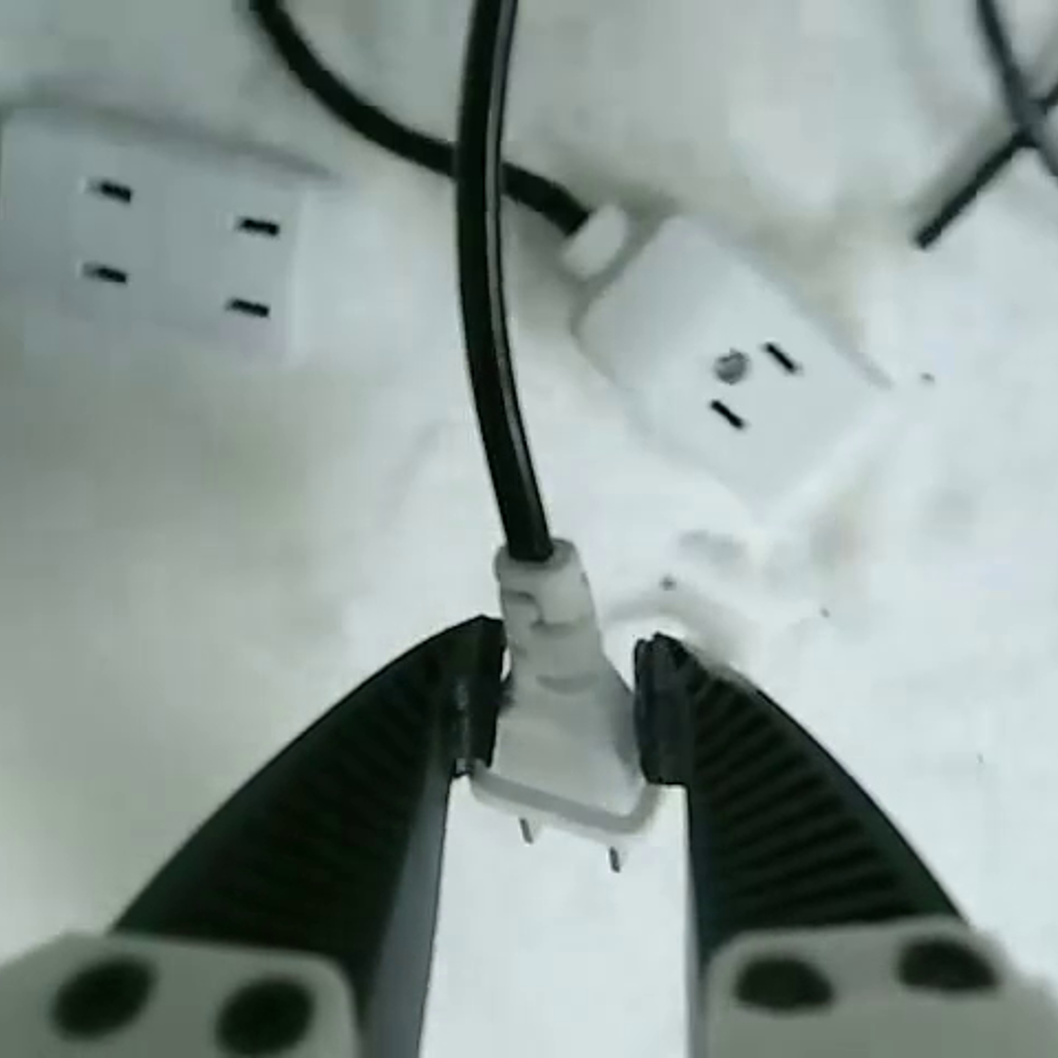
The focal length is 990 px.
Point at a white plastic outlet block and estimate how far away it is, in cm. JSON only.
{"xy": [131, 221], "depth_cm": 13.9}
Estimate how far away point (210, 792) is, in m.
0.202
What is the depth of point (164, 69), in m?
0.150
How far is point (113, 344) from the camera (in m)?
0.167
